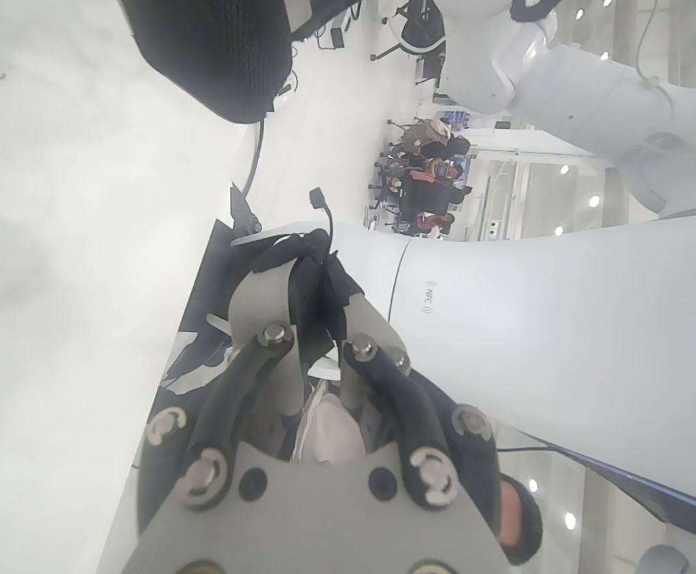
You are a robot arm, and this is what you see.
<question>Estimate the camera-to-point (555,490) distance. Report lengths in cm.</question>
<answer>377.6</answer>
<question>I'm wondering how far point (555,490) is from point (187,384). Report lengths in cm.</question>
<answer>448.2</answer>
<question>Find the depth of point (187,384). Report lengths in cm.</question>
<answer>92.6</answer>
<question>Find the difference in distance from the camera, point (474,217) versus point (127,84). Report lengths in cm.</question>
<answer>448.9</answer>
